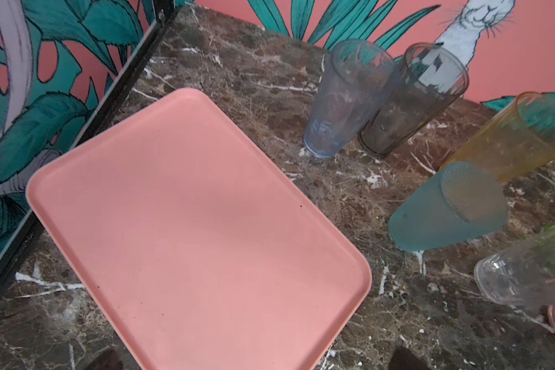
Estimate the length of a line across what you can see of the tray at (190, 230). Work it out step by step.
Physical size ≈ 28.1 cm
Opposite edges: (116, 331), (307, 198)
Apparent size = sqrt((307 - 116)^2 + (331 - 198)^2) = 233 px
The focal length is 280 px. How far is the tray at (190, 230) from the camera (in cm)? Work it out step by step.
Depth = focal length * physical size / apparent size = 280 * 28.1 / 233 = 33.8 cm
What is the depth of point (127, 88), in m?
0.45
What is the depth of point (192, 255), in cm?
34.6
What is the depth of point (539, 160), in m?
0.34
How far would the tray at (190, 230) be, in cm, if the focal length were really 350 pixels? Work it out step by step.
Depth = focal length * physical size / apparent size = 350 * 28.1 / 233 = 42.2 cm
